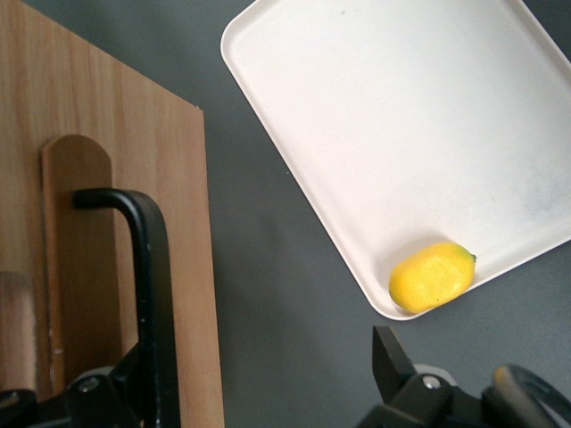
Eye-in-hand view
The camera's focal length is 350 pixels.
the tray at (401, 134) camera range:
35.3cm
the point at (532, 149) vs the point at (211, 168) farther:
the point at (211, 168)
the point at (219, 43)-the point at (85, 346) closer to camera:
the point at (85, 346)
camera depth of the point at (442, 191):
34.3cm
